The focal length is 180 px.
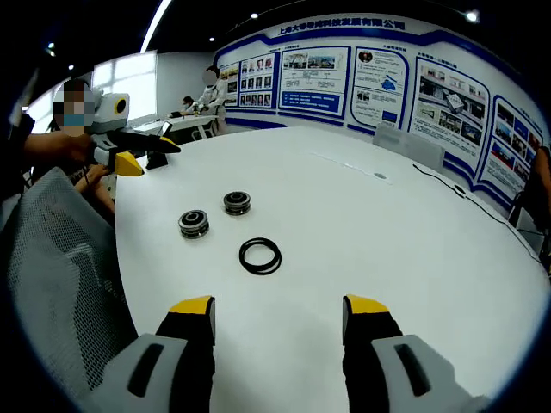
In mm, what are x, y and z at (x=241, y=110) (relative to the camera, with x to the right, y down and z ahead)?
(-741, -2026, 3132)

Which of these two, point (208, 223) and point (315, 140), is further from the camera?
point (315, 140)

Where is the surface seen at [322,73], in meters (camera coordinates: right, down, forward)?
(0.577, -1.856, 1.843)

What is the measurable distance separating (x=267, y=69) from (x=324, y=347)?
334.3 centimetres

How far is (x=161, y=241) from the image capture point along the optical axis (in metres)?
0.21

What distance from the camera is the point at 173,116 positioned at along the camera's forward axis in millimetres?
2382

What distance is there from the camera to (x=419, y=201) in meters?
0.36

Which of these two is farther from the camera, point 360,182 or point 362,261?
point 360,182

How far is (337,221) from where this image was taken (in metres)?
0.27

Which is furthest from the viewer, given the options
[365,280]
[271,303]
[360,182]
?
[360,182]

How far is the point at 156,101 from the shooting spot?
2629 mm

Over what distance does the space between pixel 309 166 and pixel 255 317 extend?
0.41 metres

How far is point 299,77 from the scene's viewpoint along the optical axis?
2.09 metres

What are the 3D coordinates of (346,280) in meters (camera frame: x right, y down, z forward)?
(0.073, 0.074, 0.178)

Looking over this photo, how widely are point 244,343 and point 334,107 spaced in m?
2.52

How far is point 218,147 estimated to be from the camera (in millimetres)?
592

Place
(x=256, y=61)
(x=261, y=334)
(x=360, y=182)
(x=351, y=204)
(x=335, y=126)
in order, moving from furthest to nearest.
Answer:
(x=256, y=61) → (x=335, y=126) → (x=360, y=182) → (x=351, y=204) → (x=261, y=334)

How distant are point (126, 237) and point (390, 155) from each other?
103.6cm

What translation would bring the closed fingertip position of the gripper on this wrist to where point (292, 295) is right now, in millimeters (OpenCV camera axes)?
(9, 18, 38)

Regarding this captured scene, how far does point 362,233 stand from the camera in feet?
0.81

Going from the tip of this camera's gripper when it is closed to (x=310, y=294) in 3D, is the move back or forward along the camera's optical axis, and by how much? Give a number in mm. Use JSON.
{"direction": "forward", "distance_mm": 39}

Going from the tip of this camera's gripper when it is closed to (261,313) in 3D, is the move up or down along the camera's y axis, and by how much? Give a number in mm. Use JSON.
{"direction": "down", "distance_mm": 29}

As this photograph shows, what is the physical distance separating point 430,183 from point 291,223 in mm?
609

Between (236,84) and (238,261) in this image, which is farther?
(236,84)

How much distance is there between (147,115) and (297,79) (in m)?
3.01

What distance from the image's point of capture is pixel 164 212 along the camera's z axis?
0.854 feet

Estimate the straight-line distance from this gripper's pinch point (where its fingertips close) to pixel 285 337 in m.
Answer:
0.04
